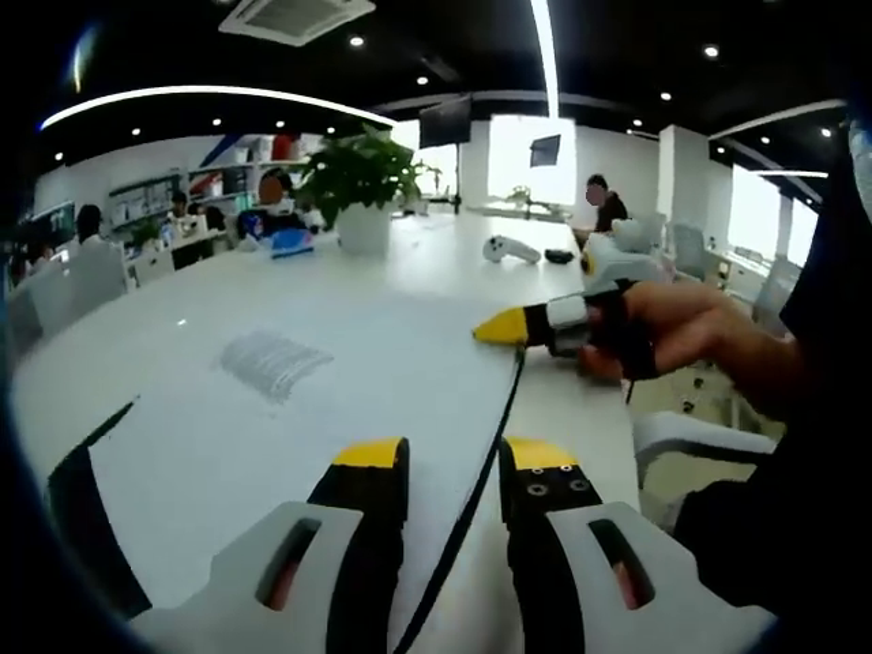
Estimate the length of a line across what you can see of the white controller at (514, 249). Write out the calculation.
True size ~ 12.6 cm
Edges: (482, 248), (537, 250)
Size in pixels = sqrt((537 - 482)**2 + (250 - 248)**2) = 55 px
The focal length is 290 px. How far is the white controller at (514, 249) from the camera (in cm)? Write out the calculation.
Depth = focal length * true size / size in pixels = 290 * 12.6 / 55 = 66.4 cm
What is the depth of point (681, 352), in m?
0.18
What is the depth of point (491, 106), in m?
4.34
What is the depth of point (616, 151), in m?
4.03
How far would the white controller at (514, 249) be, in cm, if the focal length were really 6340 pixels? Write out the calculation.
Depth = focal length * true size / size in pixels = 6340 * 12.6 / 55 = 1452.4 cm
